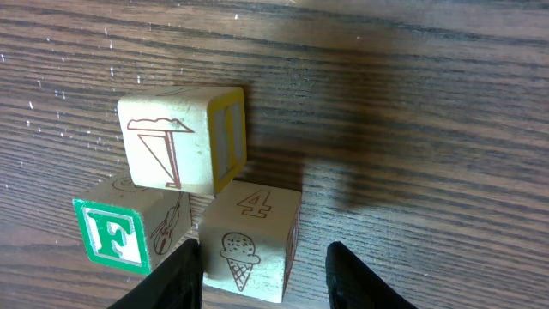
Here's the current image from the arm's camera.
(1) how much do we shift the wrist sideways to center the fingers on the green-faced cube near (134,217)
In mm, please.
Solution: Best guess: 48 mm to the left.
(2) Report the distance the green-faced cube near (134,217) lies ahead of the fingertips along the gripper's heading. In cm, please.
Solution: About 0.7 cm, forward only.
